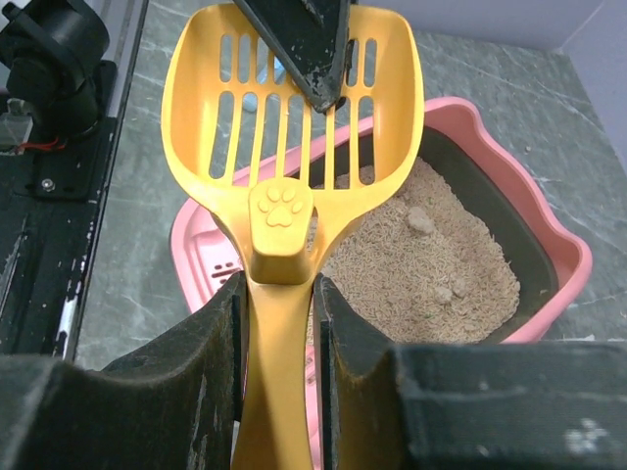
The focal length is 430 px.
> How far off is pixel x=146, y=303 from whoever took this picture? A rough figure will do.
40 cm
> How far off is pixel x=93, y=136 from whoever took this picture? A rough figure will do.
45 cm
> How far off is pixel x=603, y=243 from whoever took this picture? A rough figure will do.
56 cm
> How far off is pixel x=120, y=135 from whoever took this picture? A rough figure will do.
48 cm
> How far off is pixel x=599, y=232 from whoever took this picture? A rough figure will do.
57 cm
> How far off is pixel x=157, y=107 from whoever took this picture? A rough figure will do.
50 cm
